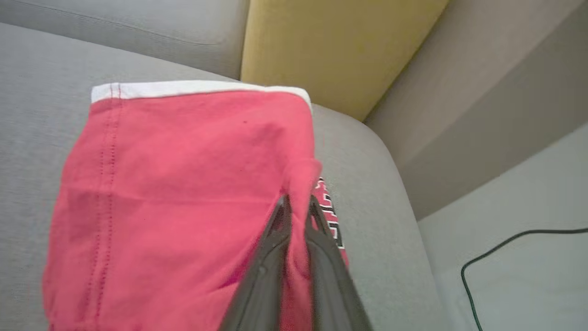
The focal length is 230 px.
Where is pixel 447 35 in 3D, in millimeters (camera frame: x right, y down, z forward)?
(261, -253, 373)

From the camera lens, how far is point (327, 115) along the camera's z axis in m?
0.431

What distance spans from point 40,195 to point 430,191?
2.061 feet

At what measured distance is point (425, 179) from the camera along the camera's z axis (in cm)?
48.1

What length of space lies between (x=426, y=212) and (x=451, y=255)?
0.119 metres

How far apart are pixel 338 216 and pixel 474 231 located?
445mm

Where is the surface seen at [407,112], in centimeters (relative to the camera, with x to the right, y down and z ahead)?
(22.4, -14.1, 44.5)

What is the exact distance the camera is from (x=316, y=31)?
372 millimetres

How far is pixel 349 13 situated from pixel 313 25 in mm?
58

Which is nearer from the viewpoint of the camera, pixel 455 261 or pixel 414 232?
pixel 414 232

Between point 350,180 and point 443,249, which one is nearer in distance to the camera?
point 350,180

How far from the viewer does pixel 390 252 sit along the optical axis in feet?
0.938

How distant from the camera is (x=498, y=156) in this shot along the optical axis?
0.419 m

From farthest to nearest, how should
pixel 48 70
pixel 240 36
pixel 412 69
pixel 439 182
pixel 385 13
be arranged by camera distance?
pixel 240 36, pixel 439 182, pixel 412 69, pixel 385 13, pixel 48 70

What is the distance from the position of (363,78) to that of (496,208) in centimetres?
40.2

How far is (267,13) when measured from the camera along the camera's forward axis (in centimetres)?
37.0

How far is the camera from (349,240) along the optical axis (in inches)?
10.40

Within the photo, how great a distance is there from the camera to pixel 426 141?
0.406 m

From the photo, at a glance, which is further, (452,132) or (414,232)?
(452,132)

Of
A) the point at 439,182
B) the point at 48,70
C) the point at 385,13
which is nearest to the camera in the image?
the point at 48,70

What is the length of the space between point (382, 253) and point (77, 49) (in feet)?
1.584

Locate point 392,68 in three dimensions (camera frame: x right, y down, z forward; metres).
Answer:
(0.192, -0.225, 0.437)

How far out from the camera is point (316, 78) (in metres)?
0.441
